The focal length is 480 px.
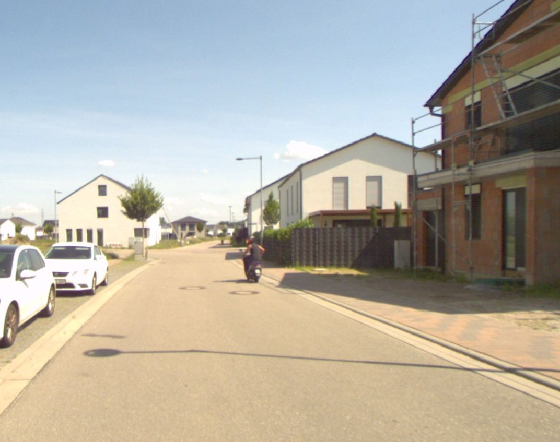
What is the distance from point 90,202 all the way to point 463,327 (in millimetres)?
55990

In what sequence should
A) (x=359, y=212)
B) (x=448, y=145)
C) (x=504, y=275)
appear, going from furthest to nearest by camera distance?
(x=359, y=212) → (x=448, y=145) → (x=504, y=275)

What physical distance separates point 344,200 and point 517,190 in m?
17.3

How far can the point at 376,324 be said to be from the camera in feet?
29.9

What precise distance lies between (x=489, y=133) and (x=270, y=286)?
7.34 metres

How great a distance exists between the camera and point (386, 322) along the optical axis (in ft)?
31.0

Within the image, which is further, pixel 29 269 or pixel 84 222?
pixel 84 222

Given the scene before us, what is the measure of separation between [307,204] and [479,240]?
15.9 meters

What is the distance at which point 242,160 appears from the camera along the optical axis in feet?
98.8

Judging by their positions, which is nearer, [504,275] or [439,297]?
[439,297]

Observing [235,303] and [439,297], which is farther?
[439,297]

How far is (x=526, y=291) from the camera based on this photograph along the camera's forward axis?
13703 mm

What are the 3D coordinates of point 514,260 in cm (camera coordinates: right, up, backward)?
(602, -115, -1552)

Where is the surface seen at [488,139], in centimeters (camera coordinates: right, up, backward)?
(557, 231, -1627)

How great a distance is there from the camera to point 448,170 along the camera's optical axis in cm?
1835

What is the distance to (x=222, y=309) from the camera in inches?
426

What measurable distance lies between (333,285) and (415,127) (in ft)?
20.6

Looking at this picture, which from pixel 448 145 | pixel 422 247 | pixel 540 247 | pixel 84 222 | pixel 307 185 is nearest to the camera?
pixel 540 247

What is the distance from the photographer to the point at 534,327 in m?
9.12

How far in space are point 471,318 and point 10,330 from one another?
810 cm

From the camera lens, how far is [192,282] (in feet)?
56.5

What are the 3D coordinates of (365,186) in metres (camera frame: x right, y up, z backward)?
(4.64, 2.10, -32.52)

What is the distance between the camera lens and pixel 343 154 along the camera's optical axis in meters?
32.5
